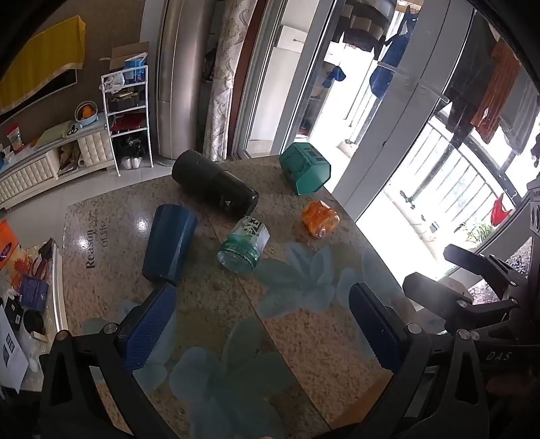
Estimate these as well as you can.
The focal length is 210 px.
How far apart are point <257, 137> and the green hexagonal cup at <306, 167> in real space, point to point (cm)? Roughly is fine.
about 150 cm
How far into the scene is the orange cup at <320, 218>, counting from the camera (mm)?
about 388 mm
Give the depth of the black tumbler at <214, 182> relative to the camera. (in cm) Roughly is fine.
about 36 cm
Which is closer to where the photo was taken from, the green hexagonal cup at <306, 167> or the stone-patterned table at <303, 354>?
the stone-patterned table
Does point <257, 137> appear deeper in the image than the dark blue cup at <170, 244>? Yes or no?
yes
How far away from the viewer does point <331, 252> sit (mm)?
about 418 mm
